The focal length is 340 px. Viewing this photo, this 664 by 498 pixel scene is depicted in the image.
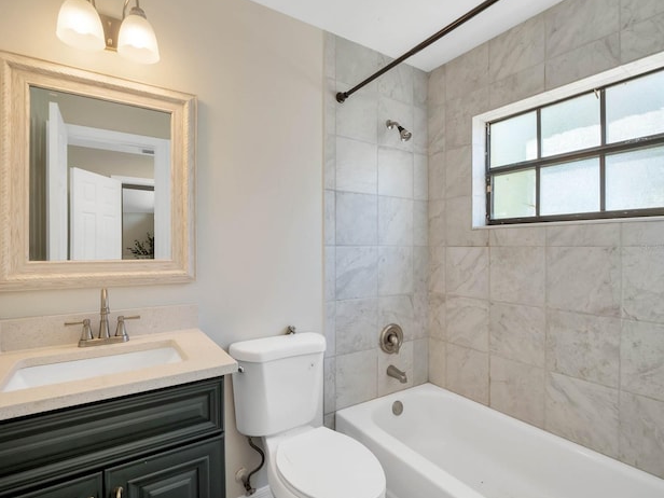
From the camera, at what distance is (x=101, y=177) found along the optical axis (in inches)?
54.8

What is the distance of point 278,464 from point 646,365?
1.63 metres

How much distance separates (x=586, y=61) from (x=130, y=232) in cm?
227

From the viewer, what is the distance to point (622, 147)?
1608mm

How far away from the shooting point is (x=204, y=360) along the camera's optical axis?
44.7 inches

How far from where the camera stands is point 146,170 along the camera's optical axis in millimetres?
1463

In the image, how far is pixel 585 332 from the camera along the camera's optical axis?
5.39 feet

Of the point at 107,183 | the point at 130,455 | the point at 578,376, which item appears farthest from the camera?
the point at 578,376

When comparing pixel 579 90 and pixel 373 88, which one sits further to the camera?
pixel 373 88

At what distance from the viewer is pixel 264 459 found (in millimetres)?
1723

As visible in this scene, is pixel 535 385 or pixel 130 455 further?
pixel 535 385

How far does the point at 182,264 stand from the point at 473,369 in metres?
1.84

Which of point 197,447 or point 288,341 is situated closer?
point 197,447

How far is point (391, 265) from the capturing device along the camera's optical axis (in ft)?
7.24

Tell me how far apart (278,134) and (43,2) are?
3.28ft

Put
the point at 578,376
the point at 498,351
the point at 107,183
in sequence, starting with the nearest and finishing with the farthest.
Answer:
1. the point at 107,183
2. the point at 578,376
3. the point at 498,351

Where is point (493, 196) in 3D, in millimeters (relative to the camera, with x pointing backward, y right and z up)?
(-2203, 1066, 346)

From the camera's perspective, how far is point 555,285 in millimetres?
1753

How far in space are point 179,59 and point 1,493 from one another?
1.61m

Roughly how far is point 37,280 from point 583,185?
8.26 feet

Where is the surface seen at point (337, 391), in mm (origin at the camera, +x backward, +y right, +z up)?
(-1999, 36, -848)

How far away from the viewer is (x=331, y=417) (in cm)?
197

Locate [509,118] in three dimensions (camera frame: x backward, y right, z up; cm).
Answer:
(-211, 113, 83)
